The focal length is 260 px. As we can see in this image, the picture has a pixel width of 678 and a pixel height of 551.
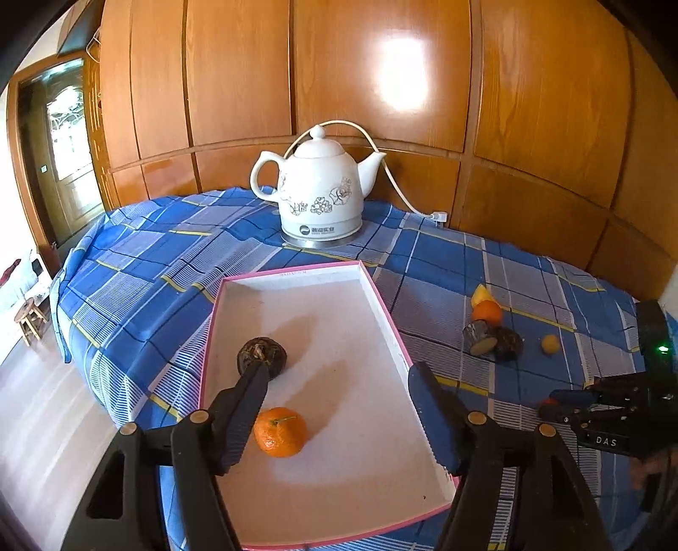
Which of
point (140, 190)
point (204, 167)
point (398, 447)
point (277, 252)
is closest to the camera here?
point (398, 447)

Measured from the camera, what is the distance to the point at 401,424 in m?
0.203

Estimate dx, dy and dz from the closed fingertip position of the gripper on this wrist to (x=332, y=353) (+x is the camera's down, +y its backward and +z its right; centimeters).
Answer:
(2.4, -13.3, -0.4)

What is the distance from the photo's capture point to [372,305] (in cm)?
30.3

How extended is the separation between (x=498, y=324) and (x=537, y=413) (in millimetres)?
119

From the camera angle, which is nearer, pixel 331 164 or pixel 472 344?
pixel 472 344

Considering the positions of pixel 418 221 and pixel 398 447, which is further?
pixel 418 221

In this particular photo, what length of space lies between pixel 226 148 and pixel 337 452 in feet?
2.459

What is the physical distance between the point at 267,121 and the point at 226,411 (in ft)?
2.137

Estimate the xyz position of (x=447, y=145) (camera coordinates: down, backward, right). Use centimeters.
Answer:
(-29.7, -41.7, 21.8)

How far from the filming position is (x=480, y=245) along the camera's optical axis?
1.488ft

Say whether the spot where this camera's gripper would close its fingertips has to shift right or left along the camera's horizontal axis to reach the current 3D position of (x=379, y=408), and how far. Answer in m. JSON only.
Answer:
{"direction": "right", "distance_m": 0.038}

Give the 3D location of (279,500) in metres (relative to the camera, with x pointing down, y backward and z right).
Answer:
(0.157, -0.151, -0.045)

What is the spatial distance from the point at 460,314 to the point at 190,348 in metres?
0.333

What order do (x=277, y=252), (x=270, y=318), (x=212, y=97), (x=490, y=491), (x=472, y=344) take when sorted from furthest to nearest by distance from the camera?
(x=212, y=97)
(x=277, y=252)
(x=270, y=318)
(x=472, y=344)
(x=490, y=491)

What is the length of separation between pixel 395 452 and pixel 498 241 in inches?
19.94

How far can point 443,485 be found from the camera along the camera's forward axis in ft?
0.496

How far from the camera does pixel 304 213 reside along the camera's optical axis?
1.287 feet

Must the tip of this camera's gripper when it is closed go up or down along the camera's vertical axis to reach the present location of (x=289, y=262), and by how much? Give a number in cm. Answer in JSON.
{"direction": "up", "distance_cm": 8.7}

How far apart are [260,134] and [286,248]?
362mm

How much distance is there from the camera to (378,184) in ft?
1.742

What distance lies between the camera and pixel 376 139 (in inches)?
18.49

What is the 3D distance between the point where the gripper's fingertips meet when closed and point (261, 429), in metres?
0.093

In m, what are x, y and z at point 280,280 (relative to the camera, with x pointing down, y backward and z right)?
(-0.020, -0.335, -0.074)

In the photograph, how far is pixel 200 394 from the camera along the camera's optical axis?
0.626 feet

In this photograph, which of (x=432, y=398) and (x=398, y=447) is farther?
(x=398, y=447)

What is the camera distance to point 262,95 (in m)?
0.470
